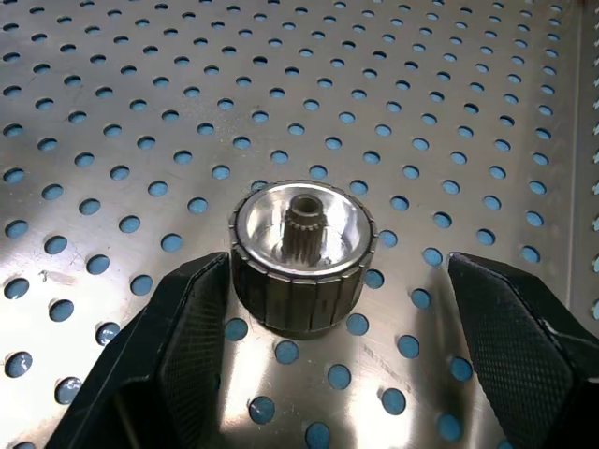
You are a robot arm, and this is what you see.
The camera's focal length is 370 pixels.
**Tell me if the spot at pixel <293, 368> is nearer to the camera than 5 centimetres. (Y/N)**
N.

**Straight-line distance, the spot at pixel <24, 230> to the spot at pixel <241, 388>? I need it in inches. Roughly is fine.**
3 inches.

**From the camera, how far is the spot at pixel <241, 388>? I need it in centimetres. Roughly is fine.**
9 centimetres.

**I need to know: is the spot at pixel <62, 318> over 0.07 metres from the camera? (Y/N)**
Y.

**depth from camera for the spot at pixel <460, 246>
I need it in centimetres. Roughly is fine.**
12 centimetres.

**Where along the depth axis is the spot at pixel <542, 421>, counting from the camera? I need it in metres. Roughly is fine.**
0.06 metres.

